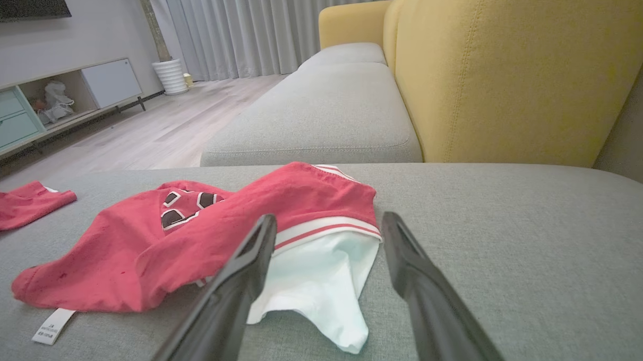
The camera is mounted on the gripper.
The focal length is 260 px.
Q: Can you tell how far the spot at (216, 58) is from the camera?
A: 3795 millimetres
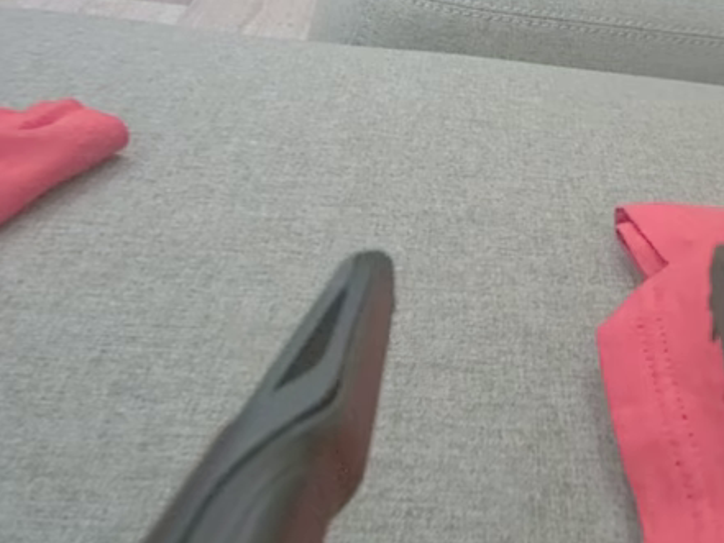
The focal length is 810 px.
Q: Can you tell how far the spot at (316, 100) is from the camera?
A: 325 millimetres
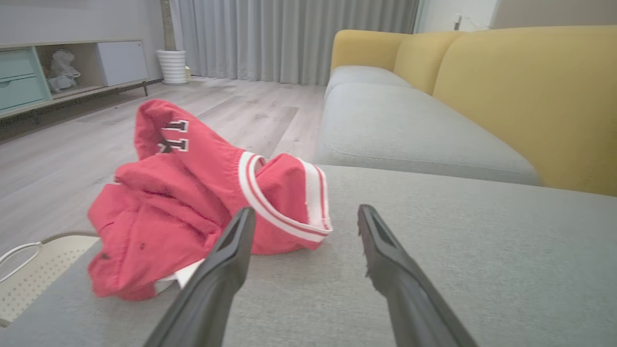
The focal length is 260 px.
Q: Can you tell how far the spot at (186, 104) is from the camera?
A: 2338 millimetres
